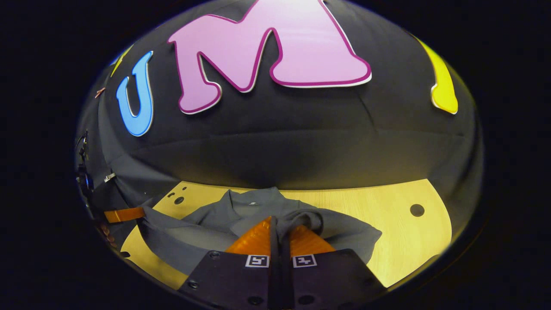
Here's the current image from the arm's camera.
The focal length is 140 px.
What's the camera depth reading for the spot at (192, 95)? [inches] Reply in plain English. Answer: Roughly 7.9 inches.
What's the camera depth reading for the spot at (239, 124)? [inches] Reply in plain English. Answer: Roughly 9.6 inches.
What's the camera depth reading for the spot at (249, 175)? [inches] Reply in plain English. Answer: Roughly 15.0 inches.
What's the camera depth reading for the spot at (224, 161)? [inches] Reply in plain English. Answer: Roughly 13.5 inches.
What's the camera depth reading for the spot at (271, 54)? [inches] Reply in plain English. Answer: Roughly 5.9 inches.
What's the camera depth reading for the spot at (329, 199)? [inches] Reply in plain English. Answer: Roughly 14.2 inches.
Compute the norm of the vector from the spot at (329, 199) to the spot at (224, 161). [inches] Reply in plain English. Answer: About 12.4 inches apart.
